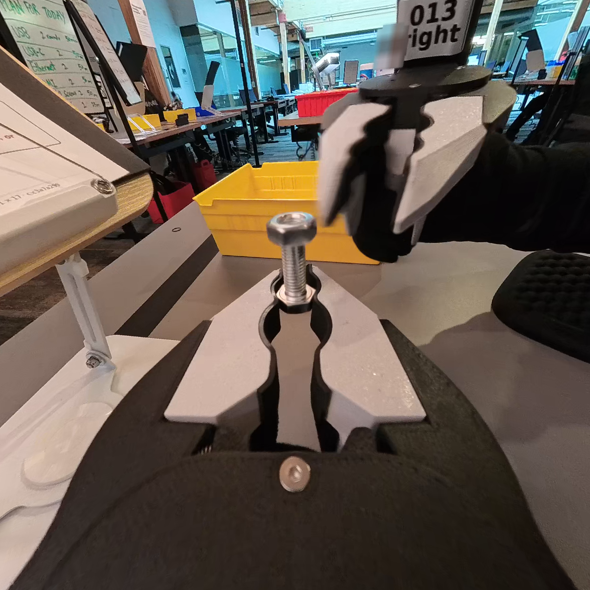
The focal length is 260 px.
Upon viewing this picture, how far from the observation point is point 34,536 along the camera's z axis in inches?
6.57

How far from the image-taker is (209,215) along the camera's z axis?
0.39m

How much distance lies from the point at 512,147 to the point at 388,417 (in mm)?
248

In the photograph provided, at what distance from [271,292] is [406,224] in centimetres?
5.9

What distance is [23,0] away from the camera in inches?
28.46

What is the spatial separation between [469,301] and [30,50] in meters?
1.29

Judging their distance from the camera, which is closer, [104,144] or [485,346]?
[104,144]

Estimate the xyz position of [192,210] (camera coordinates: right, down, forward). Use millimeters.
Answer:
(-257, -213, 643)

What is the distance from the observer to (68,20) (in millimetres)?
839

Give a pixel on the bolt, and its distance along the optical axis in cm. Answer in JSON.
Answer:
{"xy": [295, 276], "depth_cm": 10.3}

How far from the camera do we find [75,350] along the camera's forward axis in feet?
0.98

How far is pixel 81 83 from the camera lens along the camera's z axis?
0.89 meters

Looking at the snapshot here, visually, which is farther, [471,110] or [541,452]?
[541,452]

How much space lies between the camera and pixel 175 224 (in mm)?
580

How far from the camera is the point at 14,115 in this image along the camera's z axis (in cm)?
17.1

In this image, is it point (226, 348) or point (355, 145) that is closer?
point (226, 348)

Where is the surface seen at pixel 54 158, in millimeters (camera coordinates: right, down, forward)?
(-159, -90, 169)

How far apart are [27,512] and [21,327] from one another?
1.86 meters
